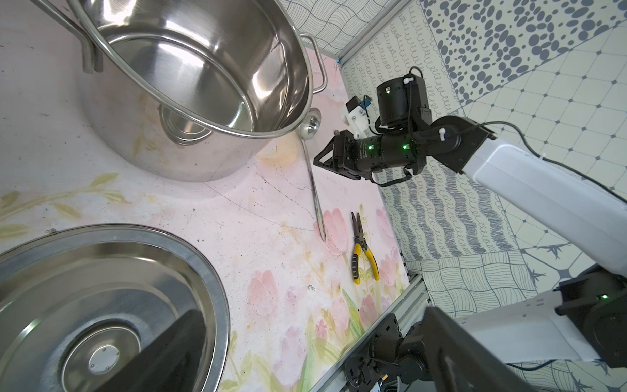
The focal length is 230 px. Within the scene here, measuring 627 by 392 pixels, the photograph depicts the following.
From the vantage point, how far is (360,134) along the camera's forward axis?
1.430 feet

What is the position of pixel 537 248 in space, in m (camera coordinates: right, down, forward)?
(0.516, 0.113, 0.530)

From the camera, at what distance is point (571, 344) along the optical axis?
0.260 meters

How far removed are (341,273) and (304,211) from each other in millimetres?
154

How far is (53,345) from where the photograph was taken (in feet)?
0.704

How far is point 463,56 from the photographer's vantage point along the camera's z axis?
0.582 meters

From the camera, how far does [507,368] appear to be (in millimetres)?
64

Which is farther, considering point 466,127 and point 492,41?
point 492,41

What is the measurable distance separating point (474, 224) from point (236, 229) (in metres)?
0.604

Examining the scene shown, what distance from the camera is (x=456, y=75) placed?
1.957 ft

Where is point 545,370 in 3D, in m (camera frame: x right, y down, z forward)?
(0.557, 0.391, 0.556)

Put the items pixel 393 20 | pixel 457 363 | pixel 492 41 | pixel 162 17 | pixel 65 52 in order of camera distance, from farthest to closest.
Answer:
pixel 393 20, pixel 492 41, pixel 162 17, pixel 65 52, pixel 457 363

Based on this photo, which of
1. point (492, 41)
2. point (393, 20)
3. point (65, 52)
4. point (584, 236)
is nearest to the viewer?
point (584, 236)

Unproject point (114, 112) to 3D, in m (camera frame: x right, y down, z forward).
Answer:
(-0.203, -0.080, 0.232)

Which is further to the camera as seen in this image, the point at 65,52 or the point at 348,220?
the point at 348,220

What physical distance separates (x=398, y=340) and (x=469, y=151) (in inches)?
13.80

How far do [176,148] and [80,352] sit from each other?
20.4cm

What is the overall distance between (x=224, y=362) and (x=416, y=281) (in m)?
0.582

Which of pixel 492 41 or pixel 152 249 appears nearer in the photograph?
pixel 152 249

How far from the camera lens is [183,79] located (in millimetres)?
385

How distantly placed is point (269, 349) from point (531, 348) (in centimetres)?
35.0

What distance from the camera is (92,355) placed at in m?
0.224

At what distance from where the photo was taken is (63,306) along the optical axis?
0.226 m
